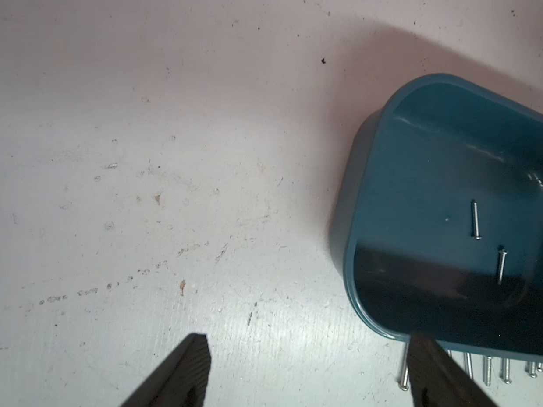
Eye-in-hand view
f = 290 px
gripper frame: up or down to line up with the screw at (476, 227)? Down.
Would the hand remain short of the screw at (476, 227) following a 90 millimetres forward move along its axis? Yes.
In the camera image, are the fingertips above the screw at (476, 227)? No.
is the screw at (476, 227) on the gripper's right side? Yes.
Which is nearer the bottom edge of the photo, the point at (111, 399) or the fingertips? The point at (111, 399).
